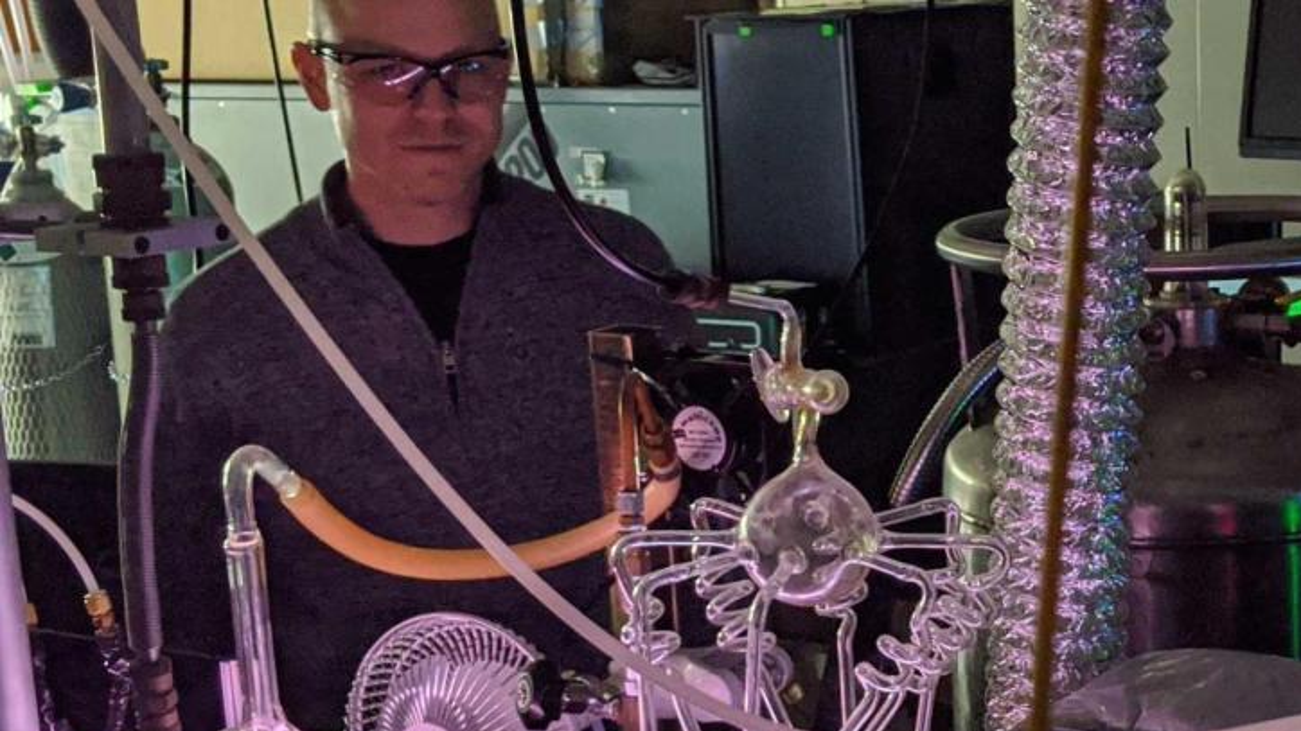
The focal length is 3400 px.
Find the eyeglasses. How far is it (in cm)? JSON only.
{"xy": [419, 74], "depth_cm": 260.7}
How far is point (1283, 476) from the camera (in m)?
2.467
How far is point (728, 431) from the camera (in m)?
1.697
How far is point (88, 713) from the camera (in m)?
1.969
